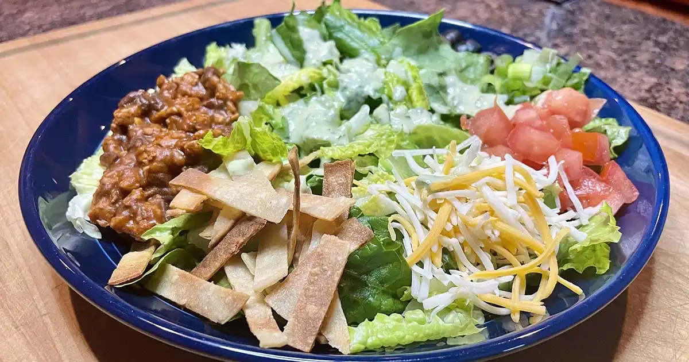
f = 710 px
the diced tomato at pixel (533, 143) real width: 15 mm
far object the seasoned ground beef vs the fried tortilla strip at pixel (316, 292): the seasoned ground beef
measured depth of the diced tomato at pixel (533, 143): 342 mm
